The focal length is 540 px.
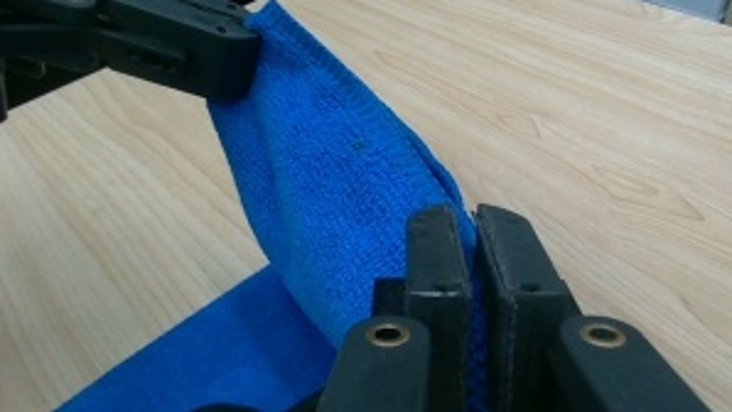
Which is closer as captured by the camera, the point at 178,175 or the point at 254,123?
the point at 254,123

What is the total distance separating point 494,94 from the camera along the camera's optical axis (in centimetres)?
34.6

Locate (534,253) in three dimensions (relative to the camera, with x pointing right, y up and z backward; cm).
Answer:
(2.7, -0.8, -8.3)

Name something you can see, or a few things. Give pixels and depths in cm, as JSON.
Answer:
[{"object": "cloth", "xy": [379, 212], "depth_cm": 12.4}]

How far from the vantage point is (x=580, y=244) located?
249 mm

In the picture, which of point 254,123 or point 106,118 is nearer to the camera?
point 254,123

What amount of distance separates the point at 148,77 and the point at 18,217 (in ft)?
0.759

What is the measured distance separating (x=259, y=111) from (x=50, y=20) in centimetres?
5.6

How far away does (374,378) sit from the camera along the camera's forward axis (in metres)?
0.060

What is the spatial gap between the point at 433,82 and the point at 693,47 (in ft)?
0.596

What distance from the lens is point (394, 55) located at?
399 mm

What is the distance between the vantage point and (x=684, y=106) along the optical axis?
1.009 feet

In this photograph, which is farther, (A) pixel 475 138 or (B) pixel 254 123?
(A) pixel 475 138

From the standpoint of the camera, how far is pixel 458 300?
0.074 m

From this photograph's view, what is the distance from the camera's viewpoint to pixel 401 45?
40.9 cm

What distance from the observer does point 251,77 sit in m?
0.163

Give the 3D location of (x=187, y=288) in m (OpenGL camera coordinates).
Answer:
(-0.087, -0.041, -0.272)

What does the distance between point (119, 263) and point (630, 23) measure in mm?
378
